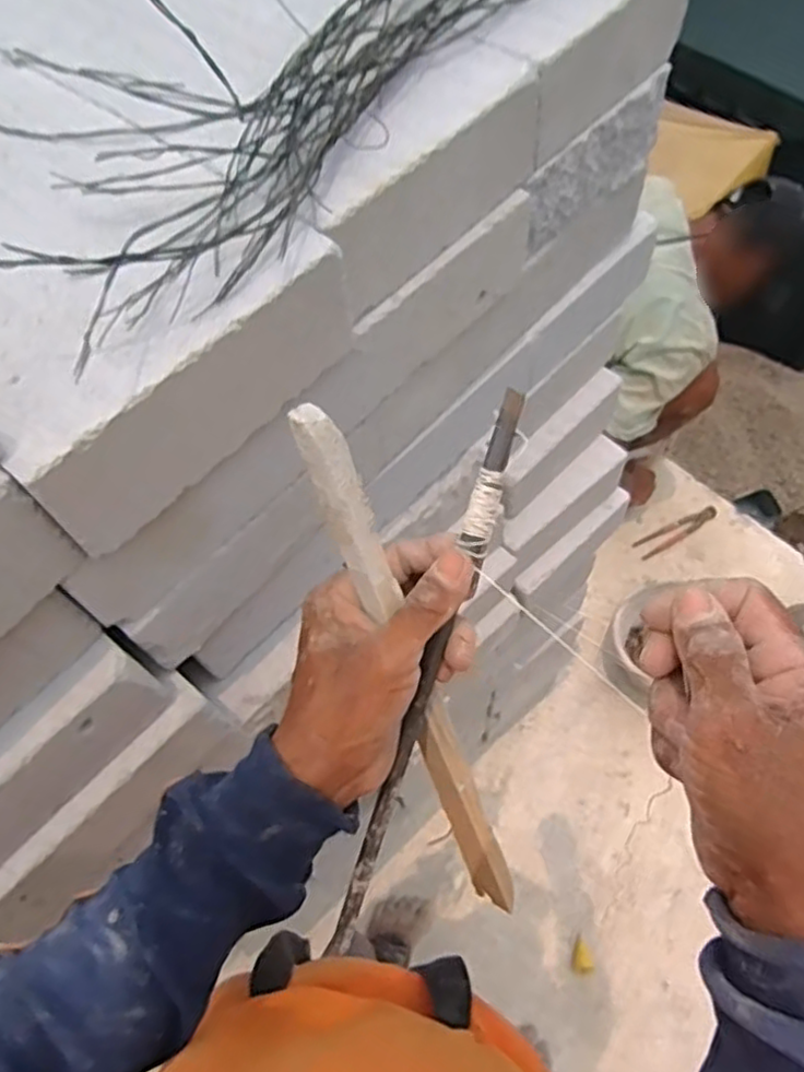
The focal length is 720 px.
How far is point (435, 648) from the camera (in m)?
0.362
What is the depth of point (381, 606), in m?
0.383
